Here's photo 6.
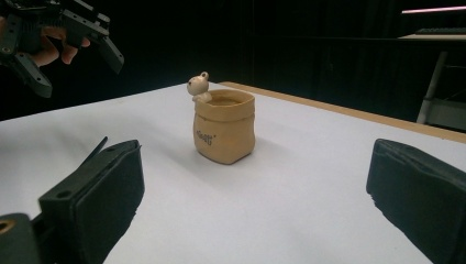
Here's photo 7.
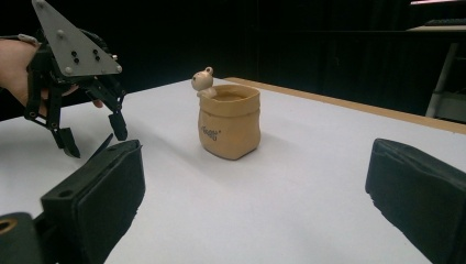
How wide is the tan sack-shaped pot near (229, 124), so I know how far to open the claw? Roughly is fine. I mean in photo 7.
Maybe 8 cm.

